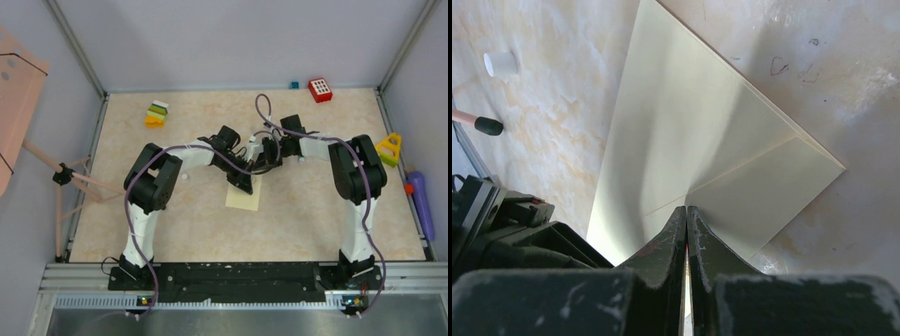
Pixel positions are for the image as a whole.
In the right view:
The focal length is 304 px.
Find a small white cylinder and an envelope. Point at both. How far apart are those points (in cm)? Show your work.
Small white cylinder: pixel (500, 63), depth: about 26.4 cm
Envelope: pixel (694, 133), depth: about 13.6 cm
Offset in the image plane: about 18.9 cm
Depth offset = 26.4 - 13.6 = 12.8 cm
Distance = sqrt(offset in the image plane^2 + depth offset^2) = sqrt(18.9^2 + 12.8^2) = 22.8 cm
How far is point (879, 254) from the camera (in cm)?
9.4
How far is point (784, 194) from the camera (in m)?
0.112
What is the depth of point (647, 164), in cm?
17.1
